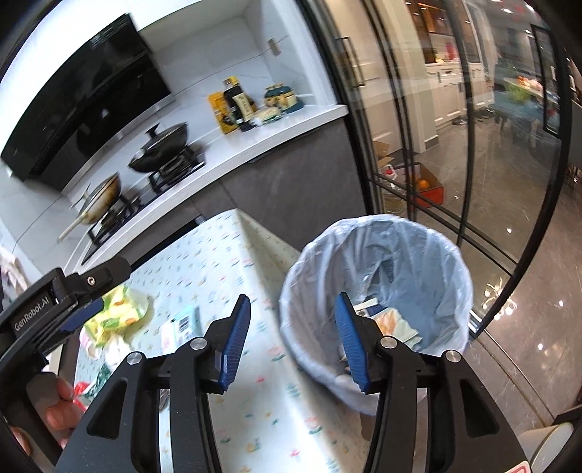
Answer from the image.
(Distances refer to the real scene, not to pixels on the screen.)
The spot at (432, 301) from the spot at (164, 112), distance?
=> Approximately 135.5 centimetres.
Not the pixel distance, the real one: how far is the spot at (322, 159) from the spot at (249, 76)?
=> Approximately 71.9 centimetres.
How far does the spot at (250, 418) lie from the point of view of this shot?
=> Approximately 19.4 centimetres.
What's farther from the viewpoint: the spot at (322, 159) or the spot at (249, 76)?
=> The spot at (249, 76).
